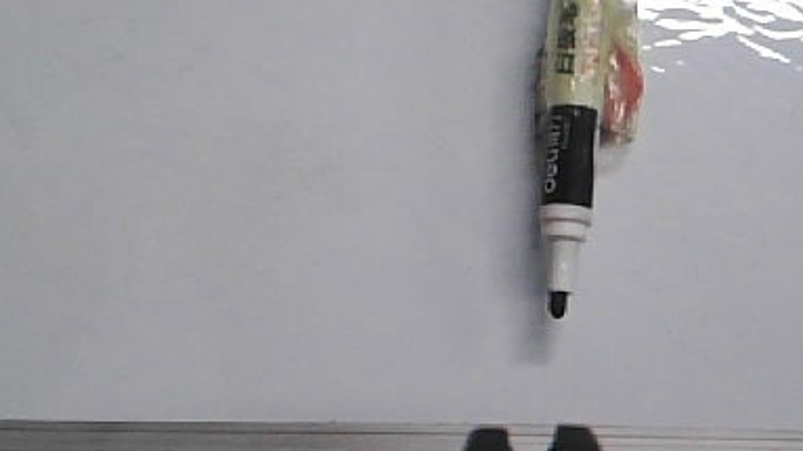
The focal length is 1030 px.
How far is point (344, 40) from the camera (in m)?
0.31
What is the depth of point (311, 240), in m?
0.29
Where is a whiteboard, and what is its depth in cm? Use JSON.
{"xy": [202, 7], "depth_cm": 31.1}
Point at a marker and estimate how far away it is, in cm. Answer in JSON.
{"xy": [579, 30], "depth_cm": 28.3}
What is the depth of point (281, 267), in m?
0.29
